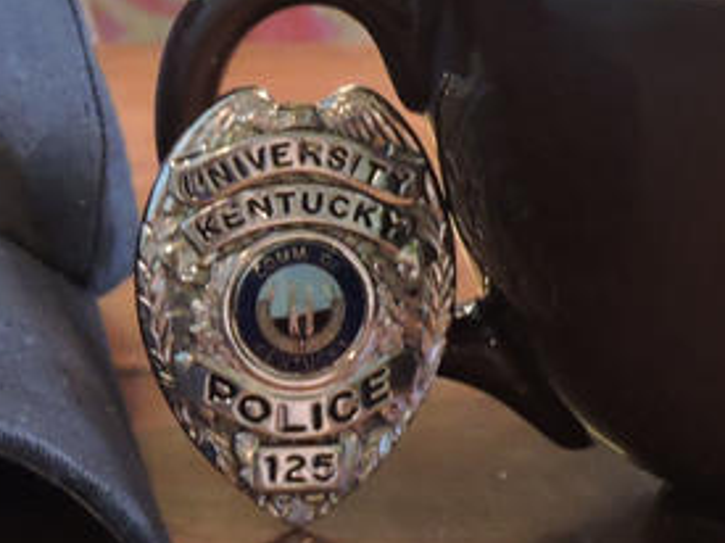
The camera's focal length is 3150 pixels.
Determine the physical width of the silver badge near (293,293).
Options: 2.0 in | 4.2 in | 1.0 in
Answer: 2.0 in
